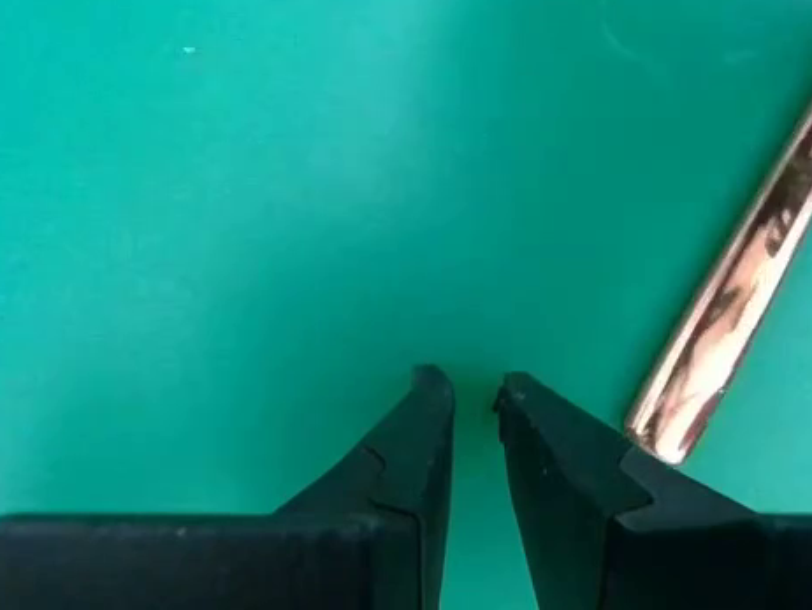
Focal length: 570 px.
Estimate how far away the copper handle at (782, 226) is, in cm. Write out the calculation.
Physical size ~ 1.2 cm
Opposite edges: (749, 208), (803, 238)
Size in the image = sqrt((803 - 749)**2 + (238 - 208)**2) = 62 px
Depth = focal length * physical size / size in the image = 570 * 1.2 / 62 = 11.0 cm
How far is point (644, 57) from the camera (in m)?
0.113
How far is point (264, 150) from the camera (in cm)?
10.1
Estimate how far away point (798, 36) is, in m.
0.119
